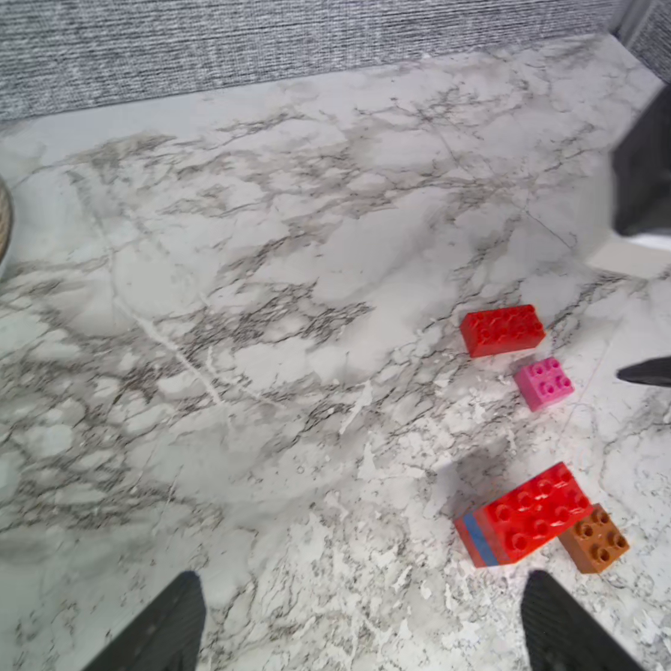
[request] On screen, must the pink brick at 545,385 move down or up to reach the orange brick at 593,540?
(1) up (2) down
[reply] 2
[request] Assuming the camera doesn't move, which way should the orange brick at 593,540 be pushed sideways so it sits in the horizontal centre of the image?
(1) left (2) right
[reply] 1
[request] Which lateral direction should the end effector move to get clear of the pink brick at 545,385?
(1) right (2) left
[reply] 2
[request] If we drive the gripper forward 8cm, do the fingertips go past the point where they'd be even with the orange brick at 593,540?
(1) No (2) Yes
[reply] 1
